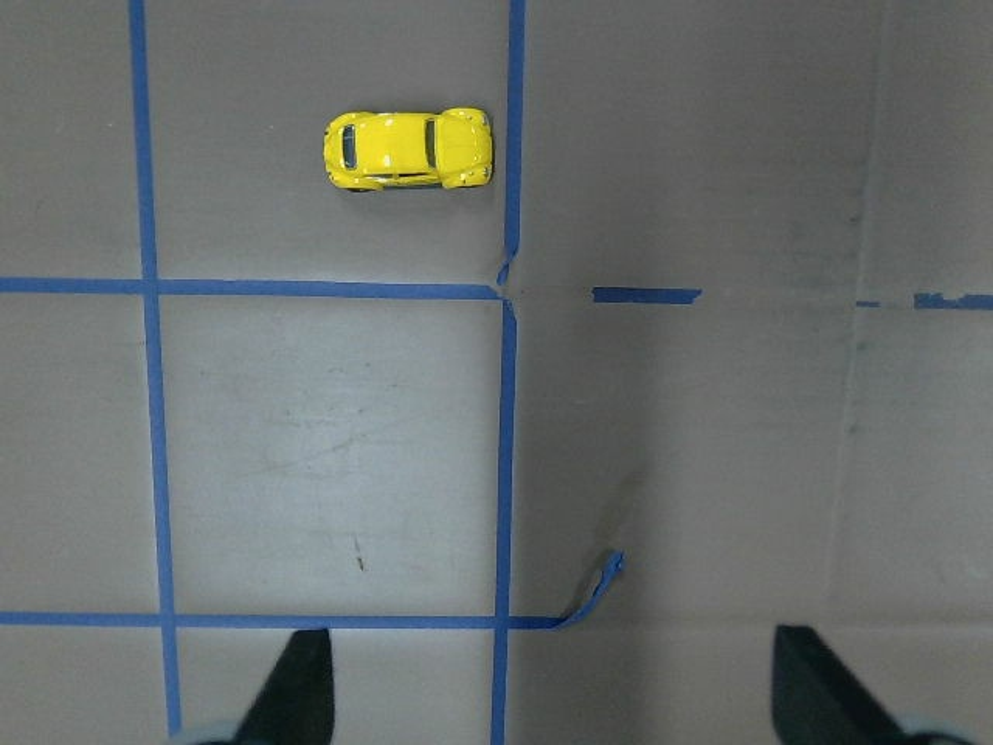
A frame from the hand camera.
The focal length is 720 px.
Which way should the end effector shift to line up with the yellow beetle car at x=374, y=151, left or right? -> left
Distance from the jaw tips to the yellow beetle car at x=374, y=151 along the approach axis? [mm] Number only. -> 288
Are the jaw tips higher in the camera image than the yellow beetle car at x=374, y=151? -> no
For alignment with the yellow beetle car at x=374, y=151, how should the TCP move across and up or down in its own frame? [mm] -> left by 88, up by 162
